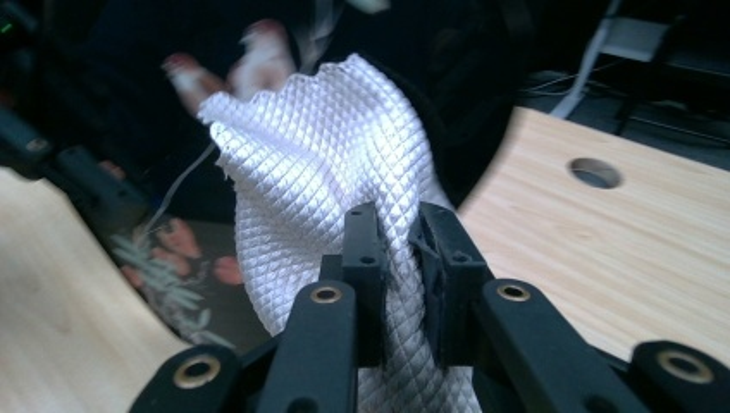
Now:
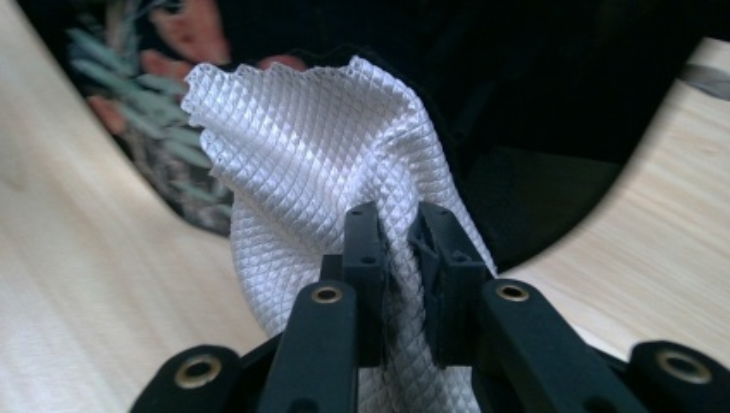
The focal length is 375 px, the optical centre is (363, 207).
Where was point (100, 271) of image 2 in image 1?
[124, 389]
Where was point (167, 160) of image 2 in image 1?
[169, 304]
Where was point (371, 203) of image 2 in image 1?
moved
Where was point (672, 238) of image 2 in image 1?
hidden
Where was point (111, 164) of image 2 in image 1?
[129, 304]
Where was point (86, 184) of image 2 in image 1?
[113, 322]
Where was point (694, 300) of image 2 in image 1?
hidden
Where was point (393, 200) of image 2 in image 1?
moved
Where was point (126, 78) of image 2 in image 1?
[142, 263]
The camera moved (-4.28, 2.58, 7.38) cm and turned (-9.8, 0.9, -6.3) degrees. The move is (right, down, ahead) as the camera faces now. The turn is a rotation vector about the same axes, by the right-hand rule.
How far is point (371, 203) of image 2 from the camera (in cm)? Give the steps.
Match in image 1: it moved, so can't triangulate
Depth by eye ≈ 10.4 cm
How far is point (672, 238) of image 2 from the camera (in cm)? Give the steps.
Match in image 1: hidden, so can't triangulate
Depth by eye ≈ 18.8 cm
